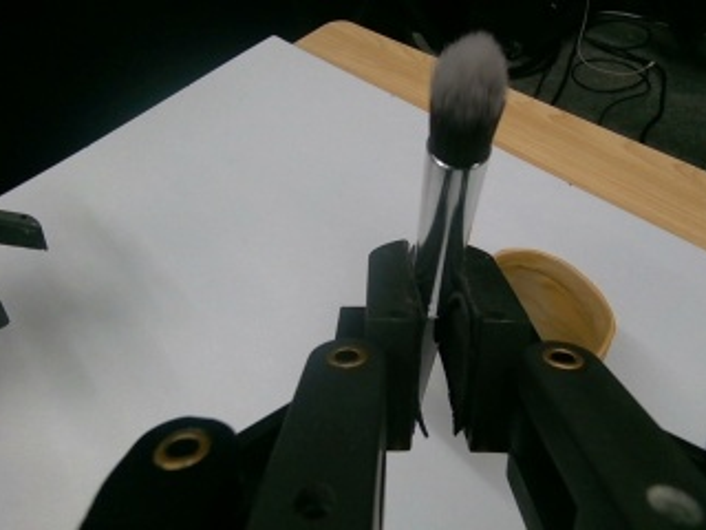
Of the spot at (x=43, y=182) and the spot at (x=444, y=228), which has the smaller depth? spot at (x=444, y=228)
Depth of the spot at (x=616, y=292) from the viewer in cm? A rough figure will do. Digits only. 31
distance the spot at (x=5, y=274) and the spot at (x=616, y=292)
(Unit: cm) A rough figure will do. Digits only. 48
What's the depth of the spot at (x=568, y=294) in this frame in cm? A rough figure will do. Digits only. 25
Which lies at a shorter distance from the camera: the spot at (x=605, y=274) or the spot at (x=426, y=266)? spot at (x=426, y=266)
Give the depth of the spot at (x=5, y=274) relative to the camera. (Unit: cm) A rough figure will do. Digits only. 42
